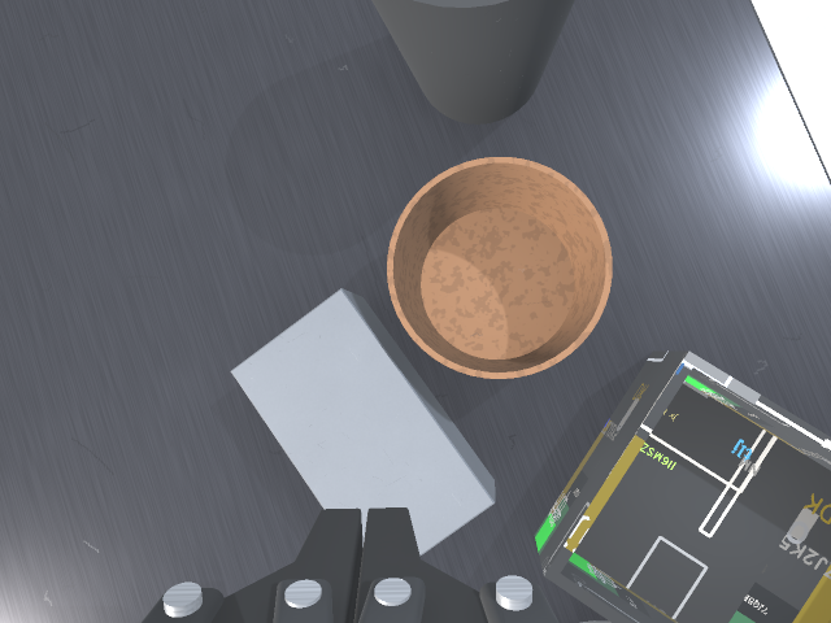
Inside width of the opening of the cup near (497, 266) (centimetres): 6
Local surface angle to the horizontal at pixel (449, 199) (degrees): 87
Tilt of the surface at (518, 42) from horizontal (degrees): 84
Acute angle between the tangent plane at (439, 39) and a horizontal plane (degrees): 84
